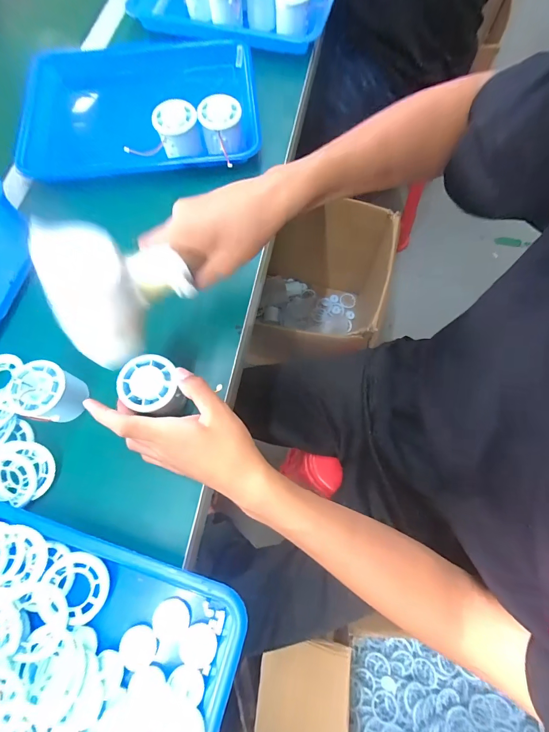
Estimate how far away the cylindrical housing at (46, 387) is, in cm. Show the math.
Edge pixels: (7, 391), (89, 391)
Actual size ≈ 8.4 cm
Apparent size = 89 − 7 = 82 px
Focal length ≈ 340 px
Depth = focal length × actual size / apparent size = 340 × 8.4 / 82 = 34.8 cm
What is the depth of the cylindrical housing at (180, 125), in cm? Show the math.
Edge pixels: (177, 98), (177, 158)
Actual size ≈ 8.0 cm
Apparent size = 158 − 98 = 60 px
Depth = focal length × actual size / apparent size = 340 × 8.0 / 60 = 45.3 cm
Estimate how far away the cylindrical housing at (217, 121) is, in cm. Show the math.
Edge pixels: (220, 93), (220, 155)
Actual size ≈ 8.2 cm
Apparent size = 155 − 93 = 62 px
Depth = focal length × actual size / apparent size = 340 × 8.2 / 62 = 45.0 cm
